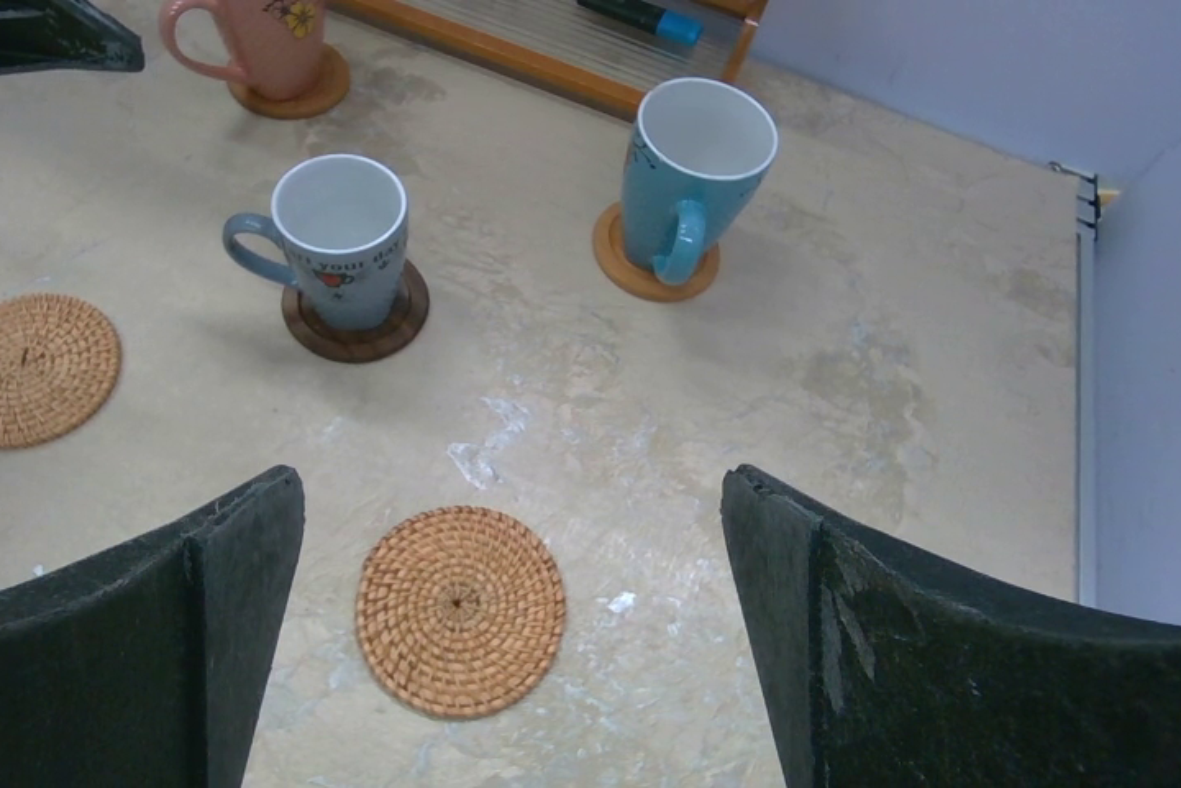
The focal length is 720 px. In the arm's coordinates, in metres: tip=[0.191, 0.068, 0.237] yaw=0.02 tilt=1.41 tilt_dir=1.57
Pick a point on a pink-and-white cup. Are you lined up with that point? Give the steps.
Pink-and-white cup: at (261, 33)
Spot straight below the gripper: (474, 668)
Offset right in the image ≈ -0.150 m
Offset up in the image ≈ 0.377 m
Image right, in the arm's axes = (cos(yaw), sin(yaw)) = (cos(0.02), sin(0.02)) = (1.000, 0.020)
Image up, in the arm's axes = (-sin(yaw), cos(yaw)) = (-0.020, 1.000)
Move = offset right * image right + offset up * image up = -0.150 * (1.000, 0.020) + 0.377 * (-0.020, 1.000) = (-0.158, 0.374) m
Goal = tip + move = (0.191, 0.068) + (-0.158, 0.374) = (0.033, 0.442) m
Length of the move = sqrt((-0.158)^2 + 0.374^2) = 0.406 m
Lined up (within 0.02 m)? 0.406 >= 0.02, so no
